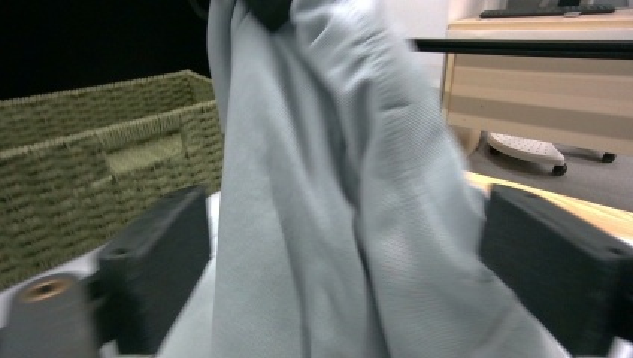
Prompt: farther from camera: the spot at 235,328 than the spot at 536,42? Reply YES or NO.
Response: NO

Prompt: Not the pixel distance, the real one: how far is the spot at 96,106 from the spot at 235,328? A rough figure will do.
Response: About 54 cm.

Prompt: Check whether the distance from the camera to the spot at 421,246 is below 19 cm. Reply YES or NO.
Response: YES

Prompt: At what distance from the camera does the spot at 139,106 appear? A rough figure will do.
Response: Roughly 56 cm.

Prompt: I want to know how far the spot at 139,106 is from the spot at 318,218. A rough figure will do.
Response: 56 cm or so.

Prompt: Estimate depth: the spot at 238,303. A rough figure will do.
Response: 12 cm.

